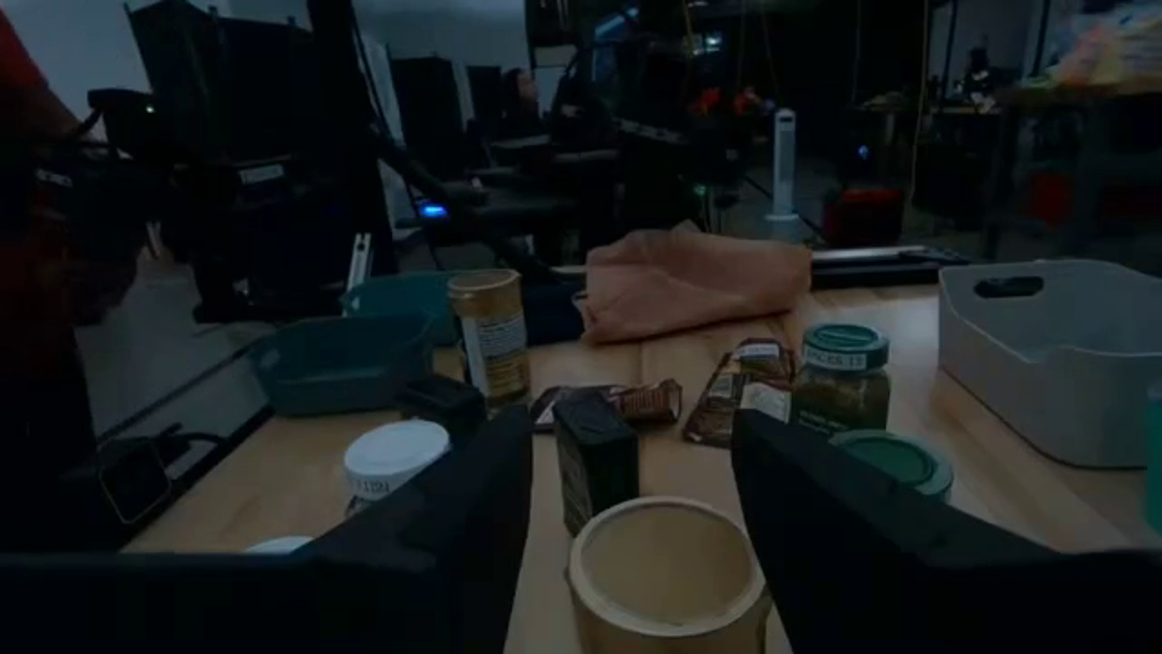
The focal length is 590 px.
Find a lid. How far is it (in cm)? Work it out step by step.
Position in the image: (841, 346)
Opposite edges: (805, 346), (888, 346)
Size in the image = 888 - 805 = 83 px
True size ≈ 4.2 cm
Depth = focal length · true size / size in the image = 590 · 4.2 / 83 = 29.9 cm
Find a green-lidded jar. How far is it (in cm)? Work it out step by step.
Position in the image: (841, 398)
Opposite edges: (796, 380), (888, 380)
Size in the image = 888 - 796 = 92 px
True size ≈ 4.9 cm
Depth = focal length · true size / size in the image = 590 · 4.9 / 92 = 31.4 cm
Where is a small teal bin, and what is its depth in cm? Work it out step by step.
Position in the image: (316, 382)
Opposite edges: (254, 372), (432, 357)
Size in the image = √((432 - 254)² + (372 - 357)²) = 179 px
True size ≈ 15.0 cm
Depth = focal length · true size / size in the image = 590 · 15.0 / 179 = 49.4 cm
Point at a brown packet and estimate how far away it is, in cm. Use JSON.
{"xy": [752, 378], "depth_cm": 48.5}
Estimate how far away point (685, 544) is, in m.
0.185
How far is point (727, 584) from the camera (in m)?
0.175
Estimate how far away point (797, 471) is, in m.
0.081
